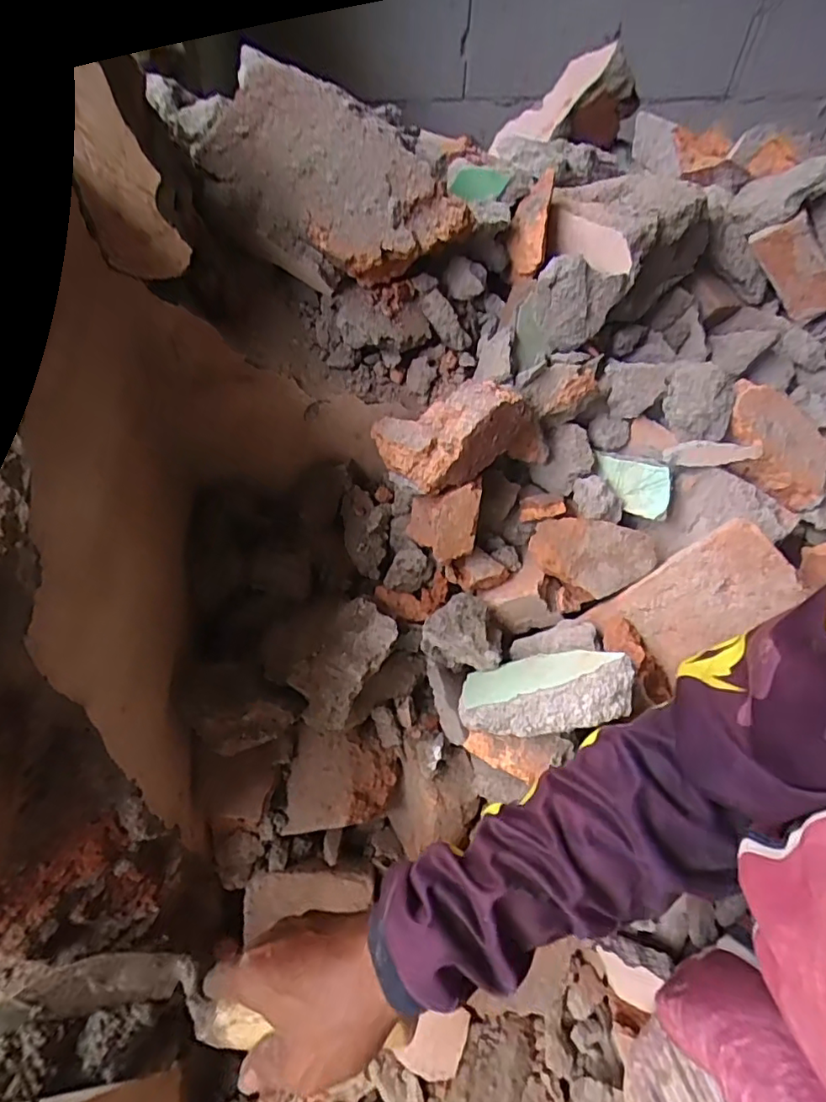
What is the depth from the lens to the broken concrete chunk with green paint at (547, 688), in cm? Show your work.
Opposite edges: (458, 706), (633, 683)
True size parallel to the image plane ~ 11.9 cm
Size in pixels = sqrt((633 - 458)**2 + (706 - 683)**2) = 177 px
Focal length ~ 570 px
Depth = focal length * true size / size in pixels = 570 * 11.9 / 177 = 38.3 cm
